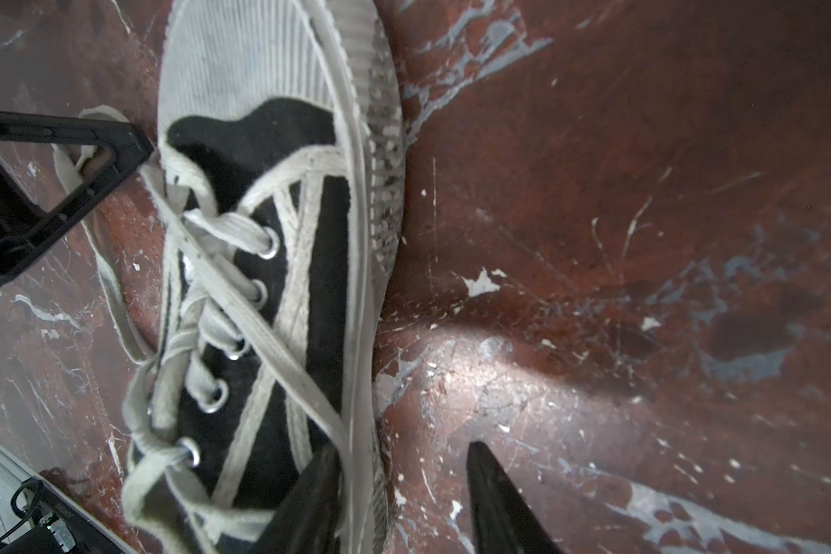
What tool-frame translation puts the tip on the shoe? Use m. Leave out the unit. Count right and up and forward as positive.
(-0.033, +0.067, +0.027)
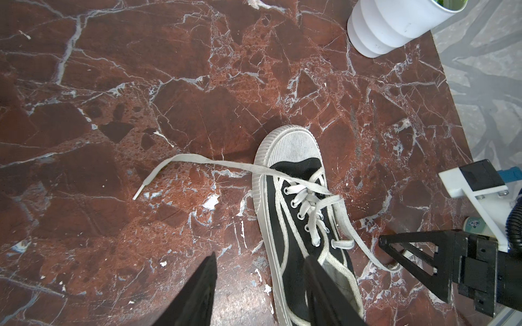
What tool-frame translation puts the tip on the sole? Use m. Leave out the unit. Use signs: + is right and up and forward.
(+0.019, +0.012, +0.153)
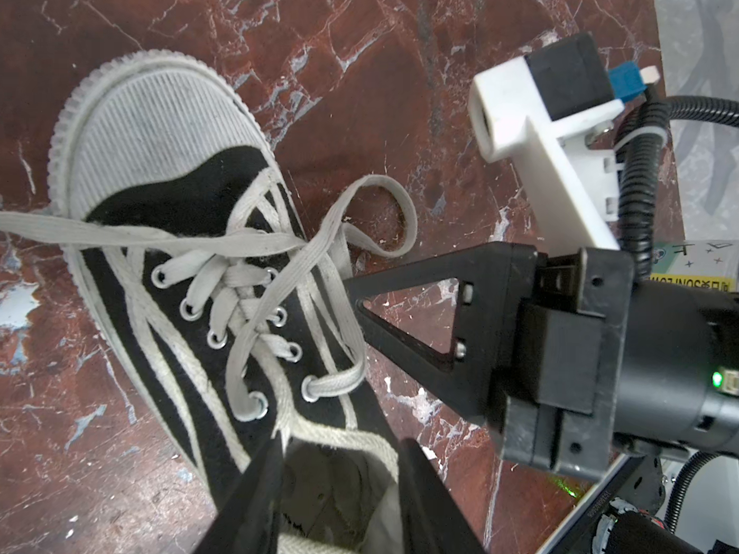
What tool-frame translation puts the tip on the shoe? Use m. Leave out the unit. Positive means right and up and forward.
(-0.047, +0.011, +0.057)
